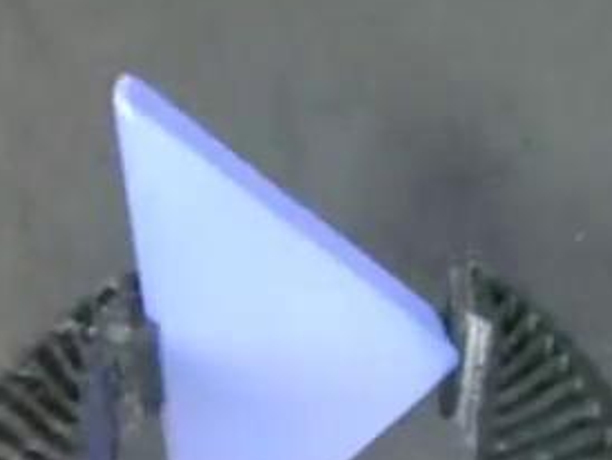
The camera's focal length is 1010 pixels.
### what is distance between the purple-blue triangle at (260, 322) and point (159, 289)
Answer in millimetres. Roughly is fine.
Estimated: 12 mm.

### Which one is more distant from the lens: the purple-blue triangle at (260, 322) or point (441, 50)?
Point (441, 50) sits farther back.

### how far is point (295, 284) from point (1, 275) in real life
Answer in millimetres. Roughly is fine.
Best guess: 80 mm.

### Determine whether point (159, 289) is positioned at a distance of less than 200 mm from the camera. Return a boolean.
True

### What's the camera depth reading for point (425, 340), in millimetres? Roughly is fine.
Depth: 121 mm.

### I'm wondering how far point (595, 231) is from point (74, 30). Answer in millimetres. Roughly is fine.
Around 102 mm, point to point.

